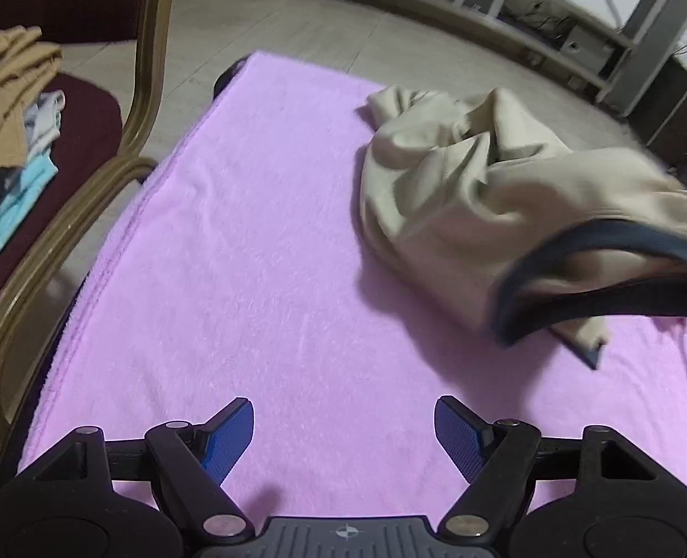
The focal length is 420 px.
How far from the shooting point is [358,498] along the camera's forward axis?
0.748 ft

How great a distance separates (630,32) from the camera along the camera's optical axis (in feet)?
5.141

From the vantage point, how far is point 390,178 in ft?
1.219

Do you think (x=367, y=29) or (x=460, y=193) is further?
(x=367, y=29)

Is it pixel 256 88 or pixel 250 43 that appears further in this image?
pixel 250 43

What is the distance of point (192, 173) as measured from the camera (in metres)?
0.350

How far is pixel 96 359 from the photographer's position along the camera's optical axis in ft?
0.777

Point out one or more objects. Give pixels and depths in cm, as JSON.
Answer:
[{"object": "pink towel", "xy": [263, 275], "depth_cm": 30.5}]

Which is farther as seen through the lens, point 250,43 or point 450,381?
point 250,43

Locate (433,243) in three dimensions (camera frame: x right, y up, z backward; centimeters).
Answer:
(6.5, 2.6, -29.7)

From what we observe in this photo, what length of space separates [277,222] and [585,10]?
86.63 inches

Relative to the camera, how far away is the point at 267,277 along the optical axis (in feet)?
1.002

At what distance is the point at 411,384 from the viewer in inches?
11.08

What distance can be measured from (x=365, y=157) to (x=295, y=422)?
26.2 cm

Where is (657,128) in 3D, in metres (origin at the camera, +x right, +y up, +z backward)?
(1.699, 0.860, -1.679)

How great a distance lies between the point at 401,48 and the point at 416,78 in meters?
0.269

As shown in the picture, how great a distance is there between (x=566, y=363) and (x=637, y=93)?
2347 mm

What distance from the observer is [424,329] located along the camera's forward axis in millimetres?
311
